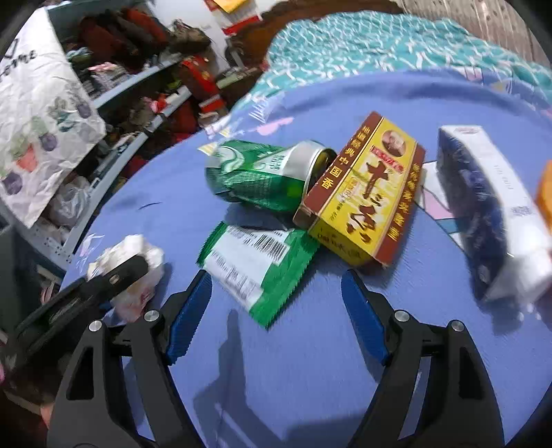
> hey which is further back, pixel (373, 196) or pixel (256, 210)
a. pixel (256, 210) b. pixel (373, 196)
a.
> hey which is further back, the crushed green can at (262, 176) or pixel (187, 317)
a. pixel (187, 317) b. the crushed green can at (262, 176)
b.
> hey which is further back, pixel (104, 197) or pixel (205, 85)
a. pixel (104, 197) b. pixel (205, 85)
b.
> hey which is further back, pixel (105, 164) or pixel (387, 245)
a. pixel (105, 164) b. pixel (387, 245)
a.
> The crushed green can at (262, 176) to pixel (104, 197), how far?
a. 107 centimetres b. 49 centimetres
a.
